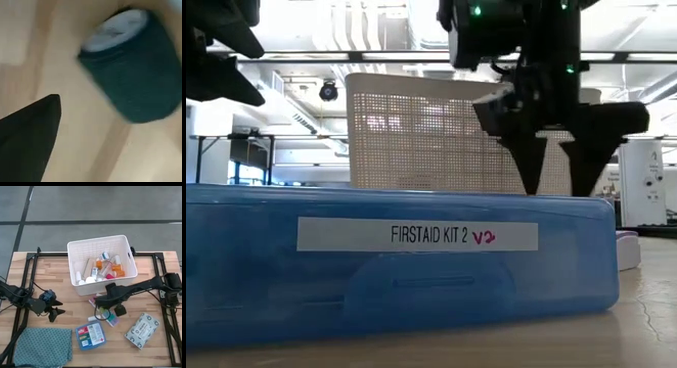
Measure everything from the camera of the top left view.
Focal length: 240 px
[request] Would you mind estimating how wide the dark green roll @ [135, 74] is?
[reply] roughly 6.3 cm
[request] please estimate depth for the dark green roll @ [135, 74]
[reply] roughly 12.2 cm
